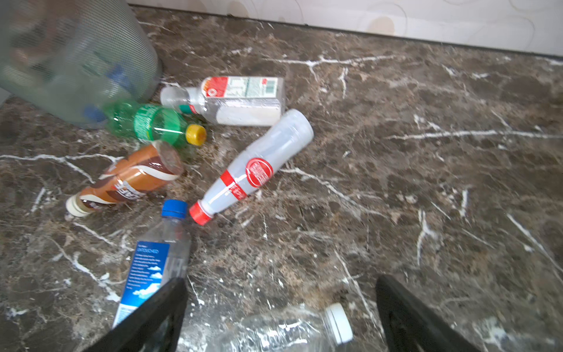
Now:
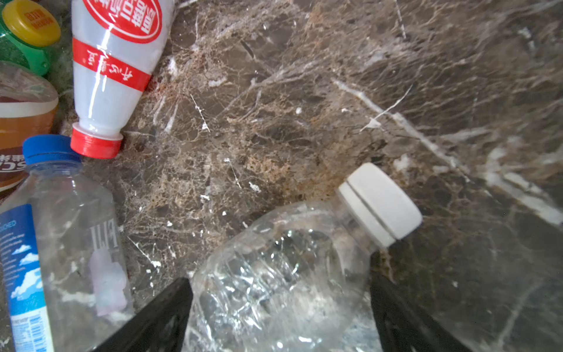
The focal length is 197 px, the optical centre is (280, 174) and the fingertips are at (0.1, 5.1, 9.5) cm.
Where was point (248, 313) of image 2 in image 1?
out of view
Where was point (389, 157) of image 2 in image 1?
[347, 300]
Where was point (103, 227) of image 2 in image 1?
[171, 260]
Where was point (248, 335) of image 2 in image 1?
out of view
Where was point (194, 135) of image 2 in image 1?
[257, 237]
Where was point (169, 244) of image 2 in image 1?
[215, 293]
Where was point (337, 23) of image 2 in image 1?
[343, 226]
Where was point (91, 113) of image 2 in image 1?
[211, 202]
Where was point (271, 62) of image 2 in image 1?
[309, 224]
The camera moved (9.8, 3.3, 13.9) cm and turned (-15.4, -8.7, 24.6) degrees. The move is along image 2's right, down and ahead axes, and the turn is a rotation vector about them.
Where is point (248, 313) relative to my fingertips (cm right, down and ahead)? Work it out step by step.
In image 1: out of view, so can't triangulate
Estimated depth ≈ 12.7 cm
Right of the camera ≈ -2.0 cm
Down from the camera ≈ 8.3 cm
Offset = (right, down, depth) − fingertips = (-2.0, 8.3, 12.7) − (0.1, 5.1, 9.5) = (-2.1, 3.2, 3.2) cm
Would closing now pinch that exact spot? no
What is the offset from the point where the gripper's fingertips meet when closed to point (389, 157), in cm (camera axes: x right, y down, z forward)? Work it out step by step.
In image 1: (347, 300)
Lens distortion: small, but non-square pixels can throw off triangulation
Estimated depth ≈ 11.3 cm
Right of the camera = (x − centre x) × depth ÷ focal length = (389 − 280) × 11.3 ÷ 197 = 6.3 cm
Down from the camera = (y − centre y) × depth ÷ focal length = (157 − 174) × 11.3 ÷ 197 = -1.0 cm
Offset = (right, down, depth) − fingertips = (6.3, -1.0, 11.3) − (0.1, 5.1, 9.5) = (6.2, -6.1, 1.8) cm
Would closing now pinch that exact spot? no
